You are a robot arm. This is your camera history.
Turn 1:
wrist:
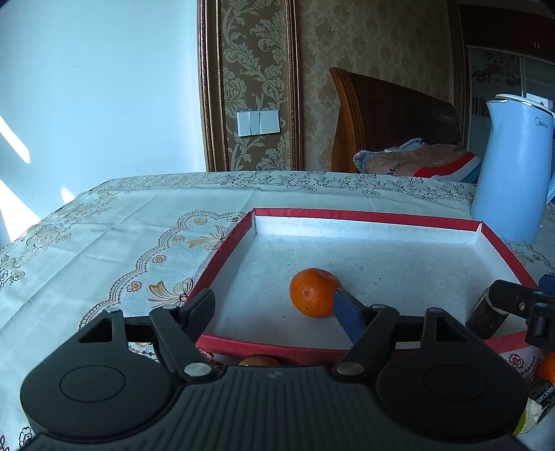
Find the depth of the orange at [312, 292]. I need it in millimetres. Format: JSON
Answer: {"value_mm": 193}
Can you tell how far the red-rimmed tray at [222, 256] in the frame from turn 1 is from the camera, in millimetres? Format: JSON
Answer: {"value_mm": 245}
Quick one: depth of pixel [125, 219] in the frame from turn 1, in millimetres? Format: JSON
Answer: {"value_mm": 401}
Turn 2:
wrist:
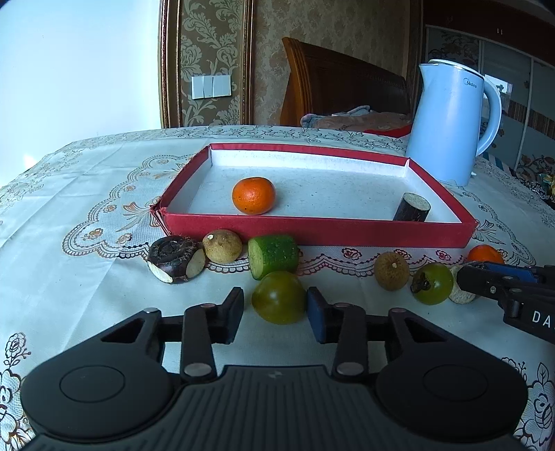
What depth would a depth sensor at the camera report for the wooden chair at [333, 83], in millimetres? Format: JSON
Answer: {"value_mm": 1291}
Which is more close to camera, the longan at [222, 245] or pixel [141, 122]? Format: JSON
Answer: {"value": "longan at [222, 245]"}
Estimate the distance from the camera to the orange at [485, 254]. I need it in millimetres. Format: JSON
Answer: {"value_mm": 183}
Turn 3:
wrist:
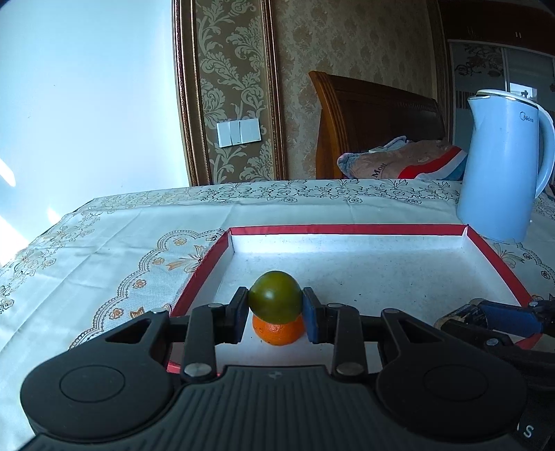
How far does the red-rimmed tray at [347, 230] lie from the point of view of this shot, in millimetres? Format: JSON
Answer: {"value_mm": 303}
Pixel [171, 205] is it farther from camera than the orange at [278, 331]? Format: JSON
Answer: {"value": true}
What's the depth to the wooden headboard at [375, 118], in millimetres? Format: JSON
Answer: {"value_mm": 1304}
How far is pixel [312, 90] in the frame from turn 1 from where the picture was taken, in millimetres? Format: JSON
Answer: {"value_mm": 1049}
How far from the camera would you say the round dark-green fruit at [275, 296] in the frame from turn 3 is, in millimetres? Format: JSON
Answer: {"value_mm": 140}
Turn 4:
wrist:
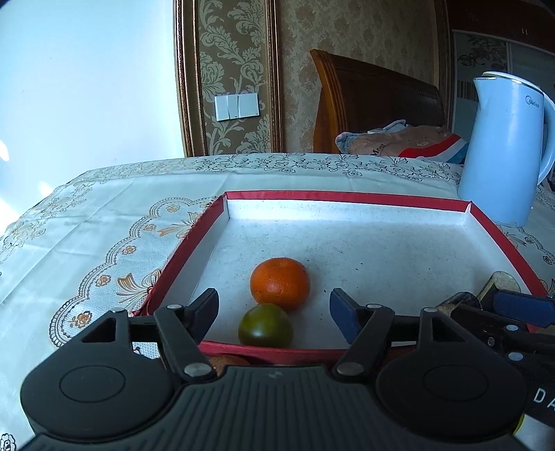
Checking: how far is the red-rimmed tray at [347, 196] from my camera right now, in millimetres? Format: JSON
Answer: {"value_mm": 288}
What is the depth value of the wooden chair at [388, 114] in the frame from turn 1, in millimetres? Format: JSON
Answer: {"value_mm": 1253}
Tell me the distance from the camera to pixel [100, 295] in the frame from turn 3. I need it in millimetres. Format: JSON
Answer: {"value_mm": 259}
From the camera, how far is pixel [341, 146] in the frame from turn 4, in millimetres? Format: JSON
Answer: {"value_mm": 1081}
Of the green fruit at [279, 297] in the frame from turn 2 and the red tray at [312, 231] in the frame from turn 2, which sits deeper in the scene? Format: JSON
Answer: {"value": "red tray"}
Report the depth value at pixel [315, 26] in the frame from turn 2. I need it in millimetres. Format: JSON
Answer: {"value_mm": 1135}
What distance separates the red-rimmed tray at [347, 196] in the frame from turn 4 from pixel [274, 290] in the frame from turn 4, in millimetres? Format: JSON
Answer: {"value_mm": 162}
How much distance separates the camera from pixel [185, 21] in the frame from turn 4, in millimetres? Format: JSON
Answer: {"value_mm": 596}
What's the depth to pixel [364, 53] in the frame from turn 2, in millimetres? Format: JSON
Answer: {"value_mm": 1553}
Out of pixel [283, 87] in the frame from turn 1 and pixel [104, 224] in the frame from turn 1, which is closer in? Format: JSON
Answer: {"value": "pixel [104, 224] in the frame from turn 1"}
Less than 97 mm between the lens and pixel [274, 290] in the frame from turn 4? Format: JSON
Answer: {"value": false}
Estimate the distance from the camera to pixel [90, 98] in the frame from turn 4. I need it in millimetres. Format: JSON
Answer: {"value_mm": 585}
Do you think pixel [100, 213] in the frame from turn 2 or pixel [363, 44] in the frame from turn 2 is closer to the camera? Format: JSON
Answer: {"value": "pixel [100, 213] in the frame from turn 2"}
